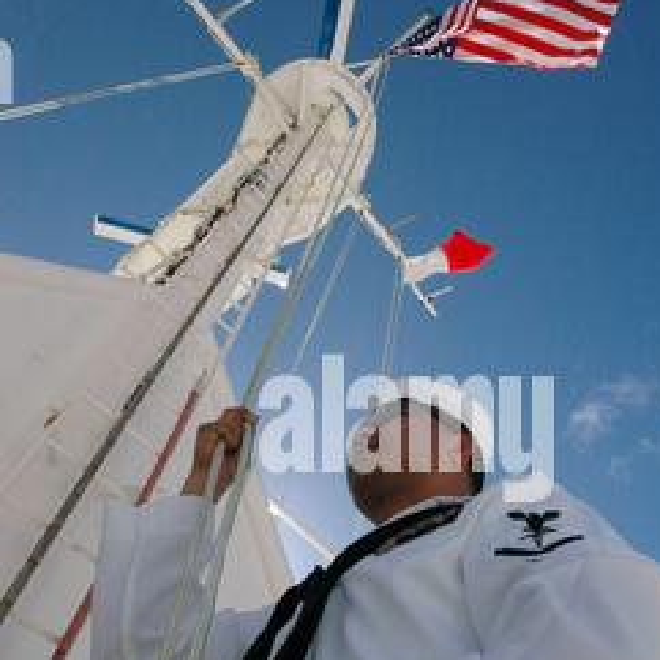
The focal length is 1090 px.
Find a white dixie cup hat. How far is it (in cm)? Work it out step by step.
Position in the image: (445, 407)
Edges: (385, 380), (492, 437)
Apparent size = √((492 - 385)² + (437 - 380)²) = 121 px
Real size ≈ 26.0 cm
Distance from the camera = focal length · real size / apparent size = 1090 · 26.0 / 121 = 234.2 cm
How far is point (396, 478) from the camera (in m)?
2.003
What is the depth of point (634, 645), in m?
1.171
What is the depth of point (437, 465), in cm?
201.2
